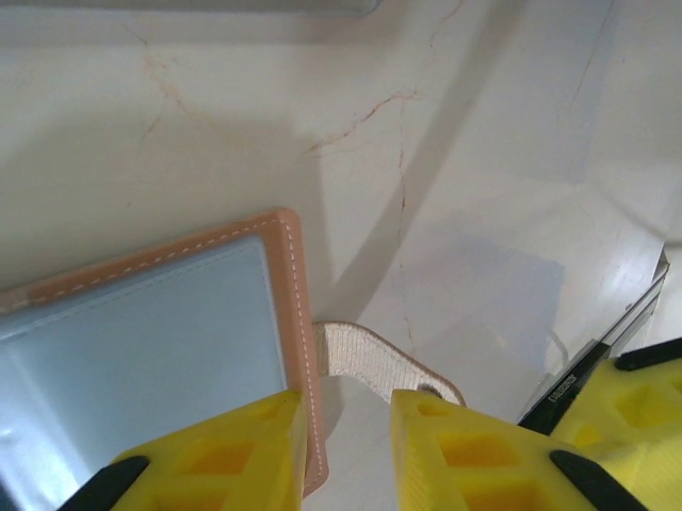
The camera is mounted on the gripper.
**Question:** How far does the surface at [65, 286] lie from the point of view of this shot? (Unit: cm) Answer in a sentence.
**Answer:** The surface at [65, 286] lies at roughly 7.8 cm from the camera.

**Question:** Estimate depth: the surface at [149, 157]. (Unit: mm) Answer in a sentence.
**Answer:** The surface at [149, 157] is at a depth of 83 mm.

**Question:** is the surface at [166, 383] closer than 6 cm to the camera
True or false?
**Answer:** false

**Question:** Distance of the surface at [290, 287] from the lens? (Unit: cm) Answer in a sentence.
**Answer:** From the lens, the surface at [290, 287] is about 11.3 cm away.

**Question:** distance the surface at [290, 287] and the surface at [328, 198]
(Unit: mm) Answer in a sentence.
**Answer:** The vector from the surface at [290, 287] to the surface at [328, 198] has a length of 27 mm.

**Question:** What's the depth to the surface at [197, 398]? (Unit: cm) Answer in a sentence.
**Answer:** The camera is separated from the surface at [197, 398] by 9.8 cm.

